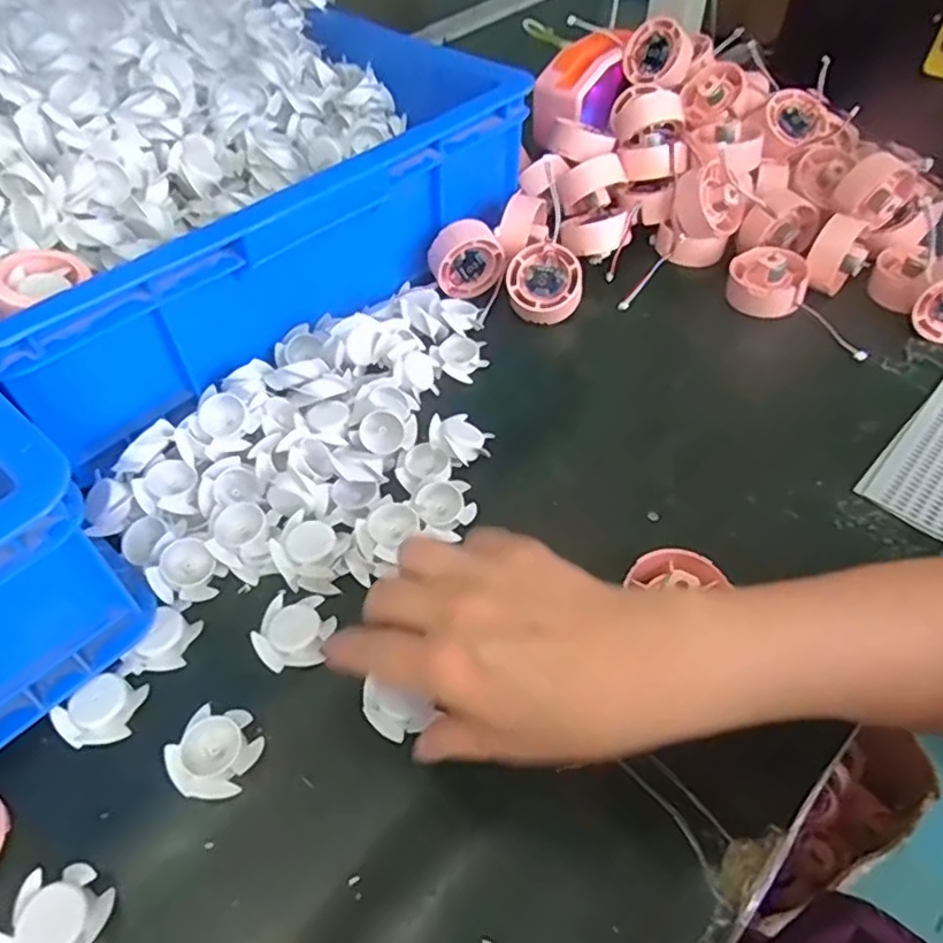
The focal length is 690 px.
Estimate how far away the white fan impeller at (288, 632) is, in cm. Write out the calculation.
Edges: (251, 631), (334, 631)
Physical size ≈ 4.3 cm
Size in pixels = 334 - 251 = 83 px
Depth = focal length · physical size / size in pixels = 690 · 4.3 / 83 = 35.7 cm
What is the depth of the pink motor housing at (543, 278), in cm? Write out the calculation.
Edges: (543, 241), (543, 325)
Physical size ≈ 6.3 cm
Size in pixels = 325 - 241 = 84 px
Depth = focal length · physical size / size in pixels = 690 · 6.3 / 84 = 51.8 cm
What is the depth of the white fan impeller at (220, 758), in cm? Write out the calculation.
Edges: (163, 750), (264, 750)
Physical size ≈ 4.7 cm
Size in pixels = 264 - 163 = 101 px
Depth = focal length · physical size / size in pixels = 690 · 4.7 / 101 = 32.1 cm
